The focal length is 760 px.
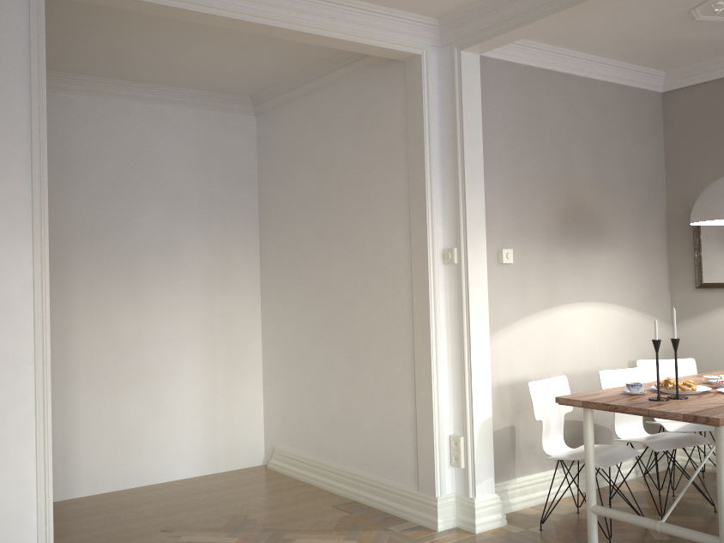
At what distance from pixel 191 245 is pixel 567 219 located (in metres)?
2.62

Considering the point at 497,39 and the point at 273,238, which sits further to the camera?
the point at 273,238

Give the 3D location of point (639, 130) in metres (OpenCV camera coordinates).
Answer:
(1.95, -0.99, 5.38)

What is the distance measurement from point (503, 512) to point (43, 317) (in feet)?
9.11

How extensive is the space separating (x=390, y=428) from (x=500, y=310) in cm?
95

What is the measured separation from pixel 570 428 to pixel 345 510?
4.96ft

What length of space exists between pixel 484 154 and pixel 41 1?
251 cm

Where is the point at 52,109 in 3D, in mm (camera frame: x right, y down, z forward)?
(-2037, -1068, 4949)

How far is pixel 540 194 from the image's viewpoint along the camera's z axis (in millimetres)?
4754

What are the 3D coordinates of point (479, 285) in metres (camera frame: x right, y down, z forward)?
(0.64, 0.08, 4.20)

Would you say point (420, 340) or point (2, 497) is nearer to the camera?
point (2, 497)

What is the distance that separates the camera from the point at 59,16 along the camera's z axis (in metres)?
3.92

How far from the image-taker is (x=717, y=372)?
15.3ft

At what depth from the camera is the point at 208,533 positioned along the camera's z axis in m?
4.18

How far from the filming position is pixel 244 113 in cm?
576

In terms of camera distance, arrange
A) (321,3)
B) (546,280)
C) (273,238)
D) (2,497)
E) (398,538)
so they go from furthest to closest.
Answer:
(273,238), (546,280), (398,538), (321,3), (2,497)

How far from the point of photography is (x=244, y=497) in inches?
192

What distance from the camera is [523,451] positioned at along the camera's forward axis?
4.59 m

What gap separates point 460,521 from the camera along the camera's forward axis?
4.17 m

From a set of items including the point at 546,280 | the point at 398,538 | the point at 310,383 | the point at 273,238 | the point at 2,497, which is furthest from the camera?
the point at 273,238

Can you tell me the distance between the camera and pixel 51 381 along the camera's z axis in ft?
16.1

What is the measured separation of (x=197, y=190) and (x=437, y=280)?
2.18m

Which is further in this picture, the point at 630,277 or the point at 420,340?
the point at 630,277
